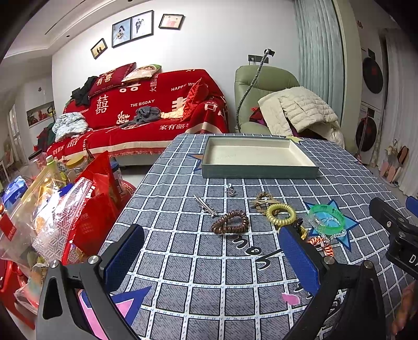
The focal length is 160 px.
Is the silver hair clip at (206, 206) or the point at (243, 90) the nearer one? the silver hair clip at (206, 206)
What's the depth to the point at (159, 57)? ~60.2 in
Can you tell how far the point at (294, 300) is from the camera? ~5.1 in
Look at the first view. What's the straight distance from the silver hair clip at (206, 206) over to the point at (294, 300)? ~8.0 in
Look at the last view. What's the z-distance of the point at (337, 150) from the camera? ~20.8 in
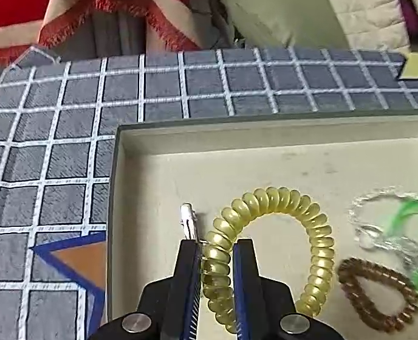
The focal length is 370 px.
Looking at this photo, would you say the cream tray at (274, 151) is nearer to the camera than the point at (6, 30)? yes
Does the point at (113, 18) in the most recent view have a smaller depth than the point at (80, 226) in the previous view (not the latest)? no
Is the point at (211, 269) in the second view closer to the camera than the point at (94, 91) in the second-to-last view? yes
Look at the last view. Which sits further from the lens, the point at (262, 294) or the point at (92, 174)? the point at (92, 174)
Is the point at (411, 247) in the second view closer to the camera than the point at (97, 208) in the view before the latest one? yes
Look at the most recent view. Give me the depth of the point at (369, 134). ~11.7 in
